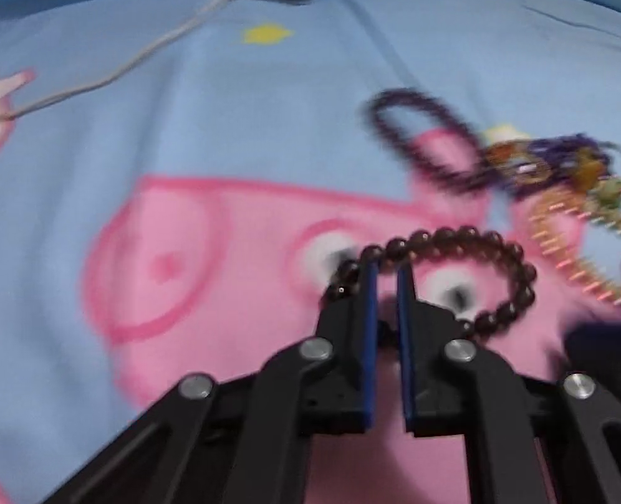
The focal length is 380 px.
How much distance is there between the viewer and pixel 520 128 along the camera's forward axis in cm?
16.9

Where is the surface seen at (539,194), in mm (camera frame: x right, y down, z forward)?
(101, -24, 149)

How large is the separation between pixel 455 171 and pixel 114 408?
16.4 cm

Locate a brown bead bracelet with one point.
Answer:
(464, 240)

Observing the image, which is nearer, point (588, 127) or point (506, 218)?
point (506, 218)

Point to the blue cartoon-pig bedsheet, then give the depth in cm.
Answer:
[65,177], 15.5 cm

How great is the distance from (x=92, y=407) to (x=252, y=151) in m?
0.12

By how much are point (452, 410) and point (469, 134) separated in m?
0.14

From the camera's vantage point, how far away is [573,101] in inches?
7.18

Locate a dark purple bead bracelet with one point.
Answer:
(421, 140)

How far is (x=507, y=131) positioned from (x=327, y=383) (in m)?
0.16

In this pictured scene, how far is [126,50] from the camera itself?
0.20 metres

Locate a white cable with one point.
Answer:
(115, 71)

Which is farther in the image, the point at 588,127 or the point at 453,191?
the point at 588,127

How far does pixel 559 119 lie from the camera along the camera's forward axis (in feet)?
0.57

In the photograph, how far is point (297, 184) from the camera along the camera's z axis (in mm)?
154

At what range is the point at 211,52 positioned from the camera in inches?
7.76

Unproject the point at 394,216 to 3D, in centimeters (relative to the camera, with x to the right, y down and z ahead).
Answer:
(3.2, -1.4, 14.6)

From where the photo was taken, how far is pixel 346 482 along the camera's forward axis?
0.10m

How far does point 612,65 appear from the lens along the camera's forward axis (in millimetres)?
207

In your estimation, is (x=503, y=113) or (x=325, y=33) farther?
(x=325, y=33)
